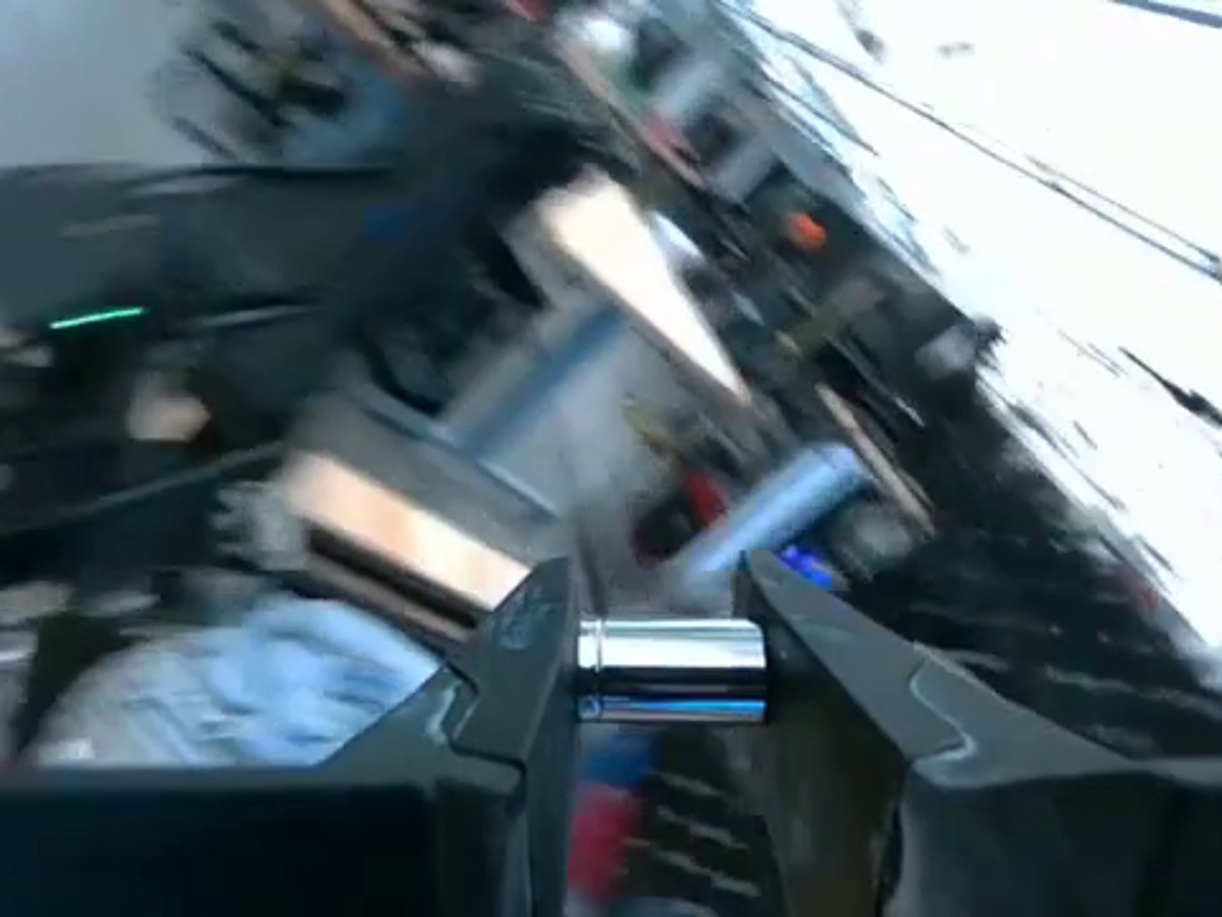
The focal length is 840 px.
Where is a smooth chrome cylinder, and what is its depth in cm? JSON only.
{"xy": [665, 671], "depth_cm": 9.5}
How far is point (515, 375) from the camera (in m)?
2.279
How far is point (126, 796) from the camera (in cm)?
3.5
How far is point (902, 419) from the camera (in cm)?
343.4
